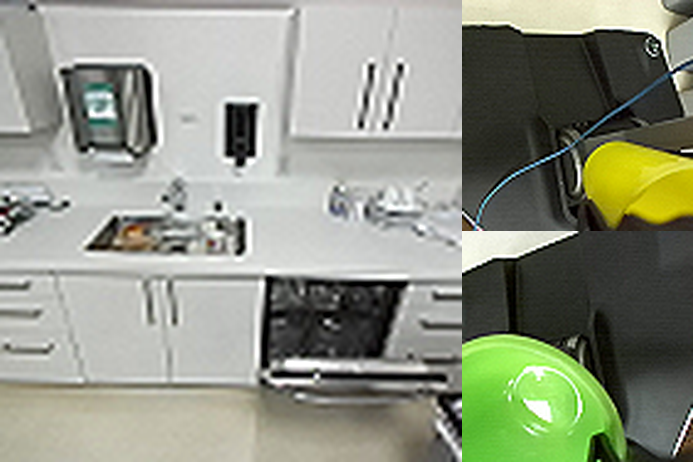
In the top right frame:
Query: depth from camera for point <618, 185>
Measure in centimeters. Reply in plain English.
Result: The depth of point <618, 185> is 16.4 centimeters.
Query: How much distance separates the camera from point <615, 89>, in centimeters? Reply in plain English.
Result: The distance between the lens and point <615, 89> is 54.7 centimeters.
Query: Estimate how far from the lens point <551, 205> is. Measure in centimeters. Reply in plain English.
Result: From where the picture was taken, point <551, 205> is about 38.1 centimeters away.
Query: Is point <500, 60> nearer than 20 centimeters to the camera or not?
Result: no
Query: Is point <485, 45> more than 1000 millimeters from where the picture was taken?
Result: no
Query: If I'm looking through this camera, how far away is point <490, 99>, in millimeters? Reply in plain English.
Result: Point <490, 99> sits 399 millimeters from the camera.
